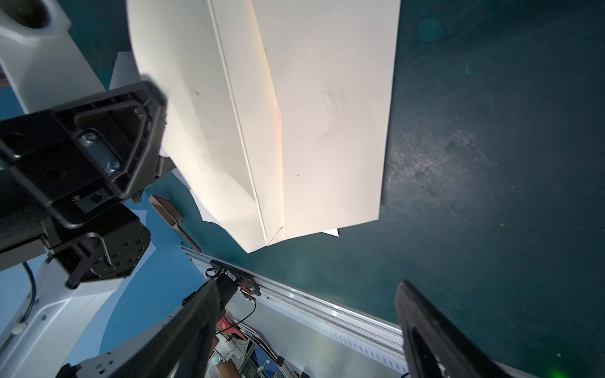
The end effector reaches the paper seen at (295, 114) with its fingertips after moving 0.4in left, 1.8in up and 5.9in forward.
